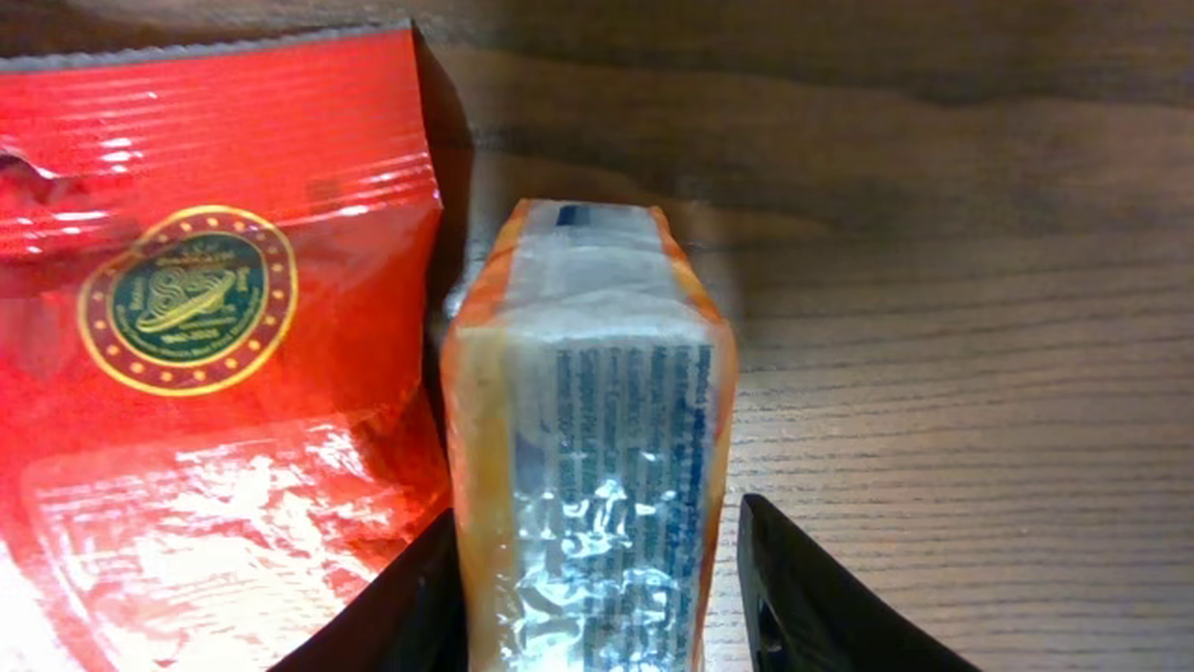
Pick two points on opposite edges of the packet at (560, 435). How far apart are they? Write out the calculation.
Actual size ≈ 2.9 cm
Edges: (448, 435), (730, 435)
Size in pixels = 730 − 448 = 282 px
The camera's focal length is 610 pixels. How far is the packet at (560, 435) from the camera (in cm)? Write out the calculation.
Distance = focal length × actual size / size in pixels = 610 × 2.9 / 282 = 6.3 cm
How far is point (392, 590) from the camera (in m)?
0.069
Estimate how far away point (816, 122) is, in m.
0.095
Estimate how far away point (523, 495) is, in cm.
6.2
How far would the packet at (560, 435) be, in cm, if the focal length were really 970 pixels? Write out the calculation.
Distance = focal length × actual size / size in pixels = 970 × 2.9 / 282 = 10.0 cm
